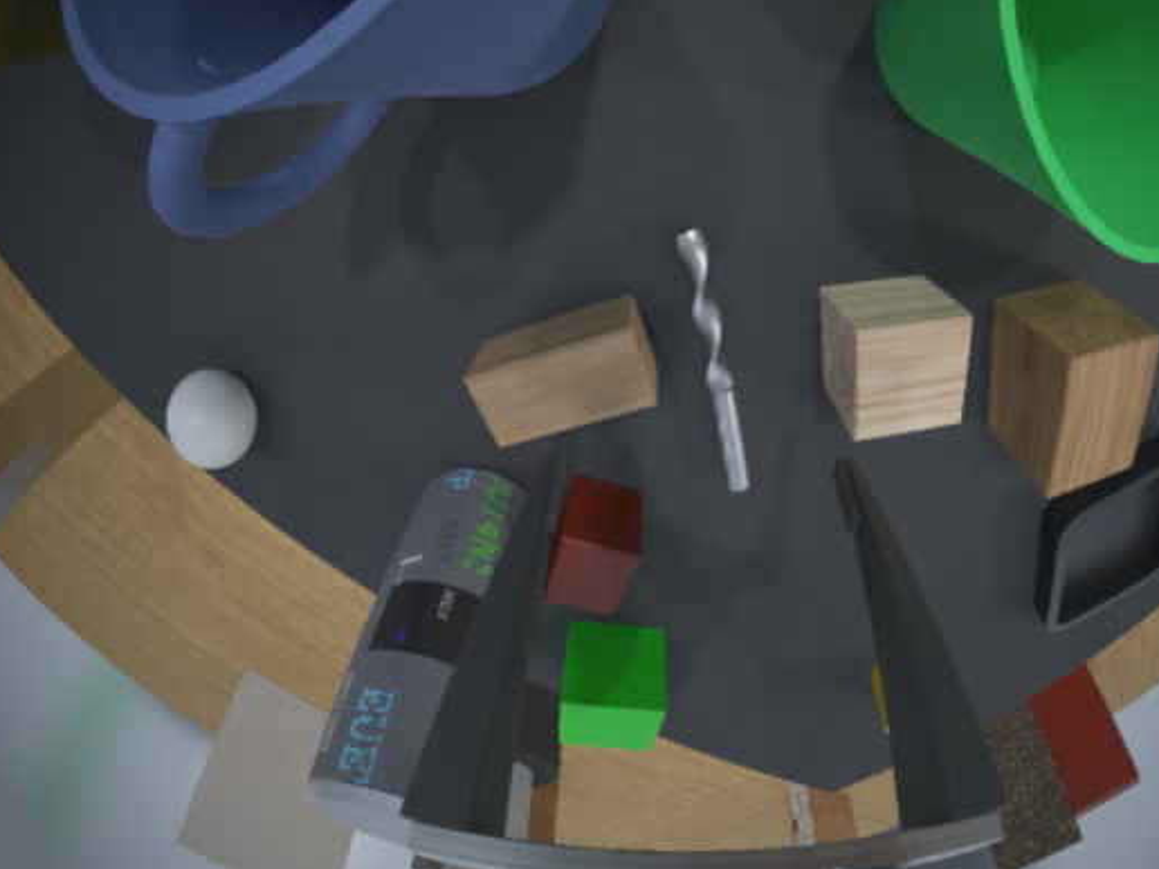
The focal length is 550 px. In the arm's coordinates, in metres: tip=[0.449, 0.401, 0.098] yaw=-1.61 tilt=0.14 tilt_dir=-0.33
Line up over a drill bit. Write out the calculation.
Drill bit: pixel (719, 367)
Where the gripper would land: (690, 377)
Offset right in the picture: about 0.010 m
Offset up in the picture: about 0.007 m
Picture right, in the arm's axes = (cos(yaw), sin(yaw)) = (cos(-1.61), sin(-1.61)) = (-0.039, -0.999)
Picture up, in the arm's axes = (-sin(yaw), cos(yaw)) = (0.999, -0.039)
Move = offset right * picture right + offset up * picture up = 0.010 * (-0.039, -0.999) + 0.007 * (0.999, -0.039) = (0.007, -0.010) m
Target = tip + move = (0.449, 0.401) + (0.007, -0.010) = (0.456, 0.391) m
Length of the move = sqrt(0.007^2 + (-0.010)^2) = 0.012 m
Already lined up (within 0.02 m)? 0.012 < 0.02, so yes
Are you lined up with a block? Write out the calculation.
Block: pixel (564, 373)
Where the gripper would land: (690, 377)
Offset right in the picture: about -0.038 m
Offset up in the picture: about 0.018 m
Picture right, in the arm's axes = (cos(yaw), sin(yaw)) = (cos(-1.61), sin(-1.61)) = (-0.039, -0.999)
Picture up, in the arm's axes = (-sin(yaw), cos(yaw)) = (0.999, -0.039)
Move = offset right * picture right + offset up * picture up = -0.038 * (-0.039, -0.999) + 0.018 * (0.999, -0.039) = (0.019, 0.037) m
Target = tip + move = (0.449, 0.401) + (0.019, 0.037) = (0.468, 0.438) m
Length of the move = sqrt(0.019^2 + 0.037^2) = 0.042 m
Lined up (within 0.02 m)? 0.042 >= 0.02, so no
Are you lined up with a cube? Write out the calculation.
Cube: pixel (895, 355)
Where the gripper would land: (690, 377)
Offset right in the picture: about 0.055 m
Offset up in the picture: about 0.026 m
Picture right, in the arm's axes = (cos(yaw), sin(yaw)) = (cos(-1.61), sin(-1.61)) = (-0.039, -0.999)
Picture up, in the arm's axes = (-sin(yaw), cos(yaw)) = (0.999, -0.039)
Move = offset right * picture right + offset up * picture up = 0.055 * (-0.039, -0.999) + 0.026 * (0.999, -0.039) = (0.024, -0.056) m
Target = tip + move = (0.449, 0.401) + (0.024, -0.056) = (0.473, 0.345) m
Length of the move = sqrt(0.024^2 + (-0.056)^2) = 0.061 m
Lined up (within 0.02 m)? 0.061 >= 0.02, so no
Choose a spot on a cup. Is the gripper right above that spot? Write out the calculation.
Cup: pixel (1092, 57)
Where the gripper would land: (690, 377)
Offset right in the picture: about 0.115 m
Offset up in the picture: about 0.124 m
Picture right, in the arm's axes = (cos(yaw), sin(yaw)) = (cos(-1.61), sin(-1.61)) = (-0.039, -0.999)
Picture up, in the arm's axes = (-sin(yaw), cos(yaw)) = (0.999, -0.039)
Move = offset right * picture right + offset up * picture up = 0.115 * (-0.039, -0.999) + 0.124 * (0.999, -0.039) = (0.119, -0.120) m
Target = tip + move = (0.449, 0.401) + (0.119, -0.120) = (0.568, 0.281) m
Length of the move = sqrt(0.119^2 + (-0.120)^2) = 0.169 m
Lined up (within 0.02 m)? 0.169 >= 0.02, so no
